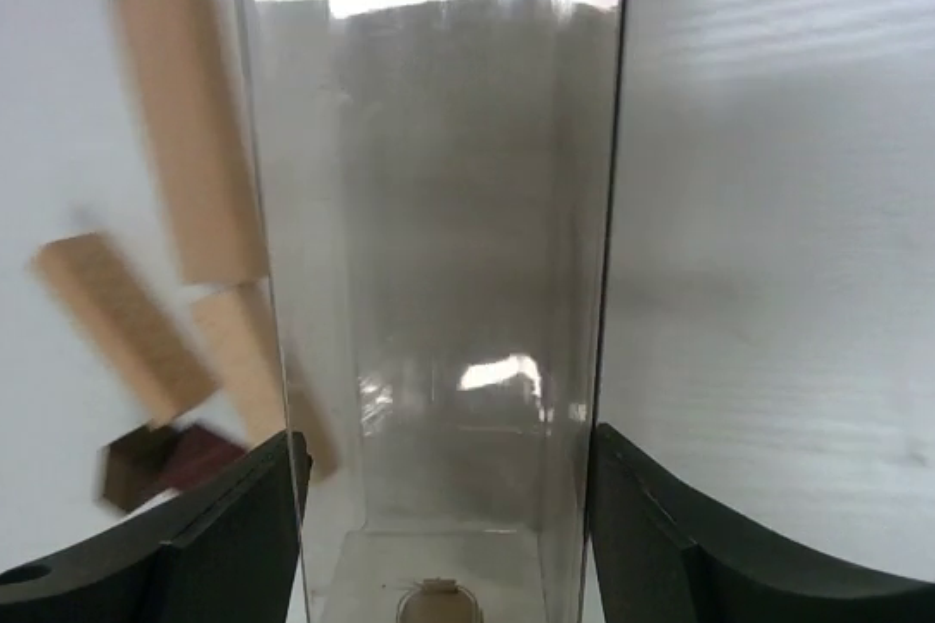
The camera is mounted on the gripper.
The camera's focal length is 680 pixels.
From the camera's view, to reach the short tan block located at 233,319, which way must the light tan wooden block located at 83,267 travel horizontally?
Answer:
right
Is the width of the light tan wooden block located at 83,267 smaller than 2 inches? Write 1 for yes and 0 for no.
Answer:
1
